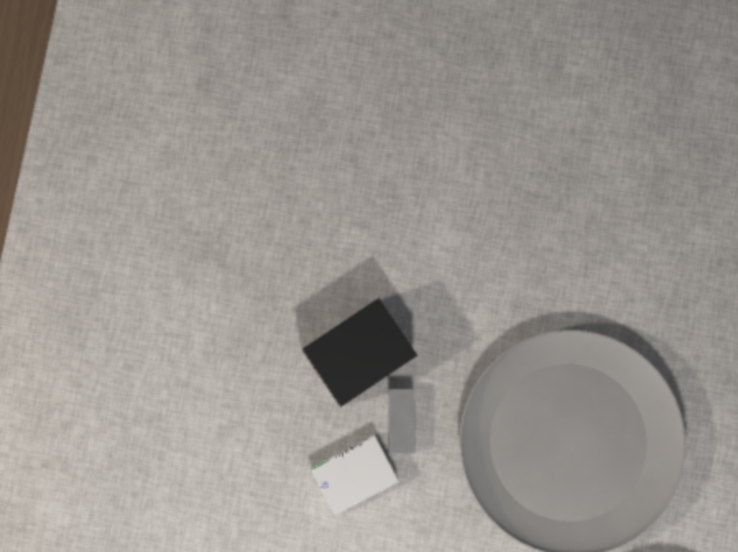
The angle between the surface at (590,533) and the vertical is 70 degrees.
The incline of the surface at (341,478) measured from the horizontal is 0 degrees.
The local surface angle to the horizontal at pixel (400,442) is 0 degrees.
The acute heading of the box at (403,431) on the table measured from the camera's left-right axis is 90 degrees.
